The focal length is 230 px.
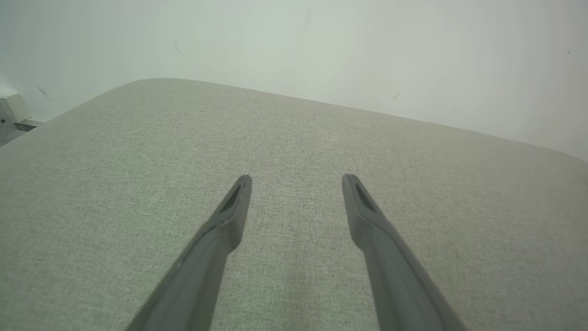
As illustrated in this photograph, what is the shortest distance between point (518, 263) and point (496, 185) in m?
0.123

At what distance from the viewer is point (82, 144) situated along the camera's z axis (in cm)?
24.5

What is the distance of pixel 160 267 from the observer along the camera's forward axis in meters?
0.156

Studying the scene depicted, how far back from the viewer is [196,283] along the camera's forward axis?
6.2 cm

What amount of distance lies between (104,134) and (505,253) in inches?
17.88

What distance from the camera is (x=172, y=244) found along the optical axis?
0.557 ft

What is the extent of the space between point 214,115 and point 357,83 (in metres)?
0.427

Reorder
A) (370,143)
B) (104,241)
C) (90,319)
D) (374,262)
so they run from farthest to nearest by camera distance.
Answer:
1. (370,143)
2. (104,241)
3. (90,319)
4. (374,262)

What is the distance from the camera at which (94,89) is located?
642 mm

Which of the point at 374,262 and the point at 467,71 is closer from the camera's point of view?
the point at 374,262

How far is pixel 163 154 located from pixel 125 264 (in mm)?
124

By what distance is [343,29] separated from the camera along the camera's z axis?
0.543m

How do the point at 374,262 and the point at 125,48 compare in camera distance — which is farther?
the point at 125,48

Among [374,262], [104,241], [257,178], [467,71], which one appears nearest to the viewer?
[374,262]

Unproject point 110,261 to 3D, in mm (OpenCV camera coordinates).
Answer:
(-132, 69, 153)

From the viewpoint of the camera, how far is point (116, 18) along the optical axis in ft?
1.775

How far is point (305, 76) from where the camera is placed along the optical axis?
23.82 inches

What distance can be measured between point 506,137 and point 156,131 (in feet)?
2.973

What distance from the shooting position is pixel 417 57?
566mm

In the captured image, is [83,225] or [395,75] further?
[395,75]

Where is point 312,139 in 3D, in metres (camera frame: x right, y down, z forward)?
(0.025, -0.035, 0.306)

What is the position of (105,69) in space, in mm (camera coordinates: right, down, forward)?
(-521, -266, 609)

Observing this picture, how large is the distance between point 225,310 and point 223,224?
0.326ft
